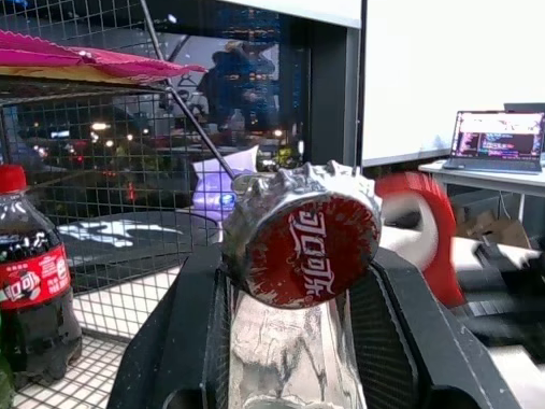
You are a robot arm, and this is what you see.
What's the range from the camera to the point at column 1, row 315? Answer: around 26.7 cm
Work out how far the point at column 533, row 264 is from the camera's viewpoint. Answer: around 20.6 cm
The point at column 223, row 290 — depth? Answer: around 8.5 cm
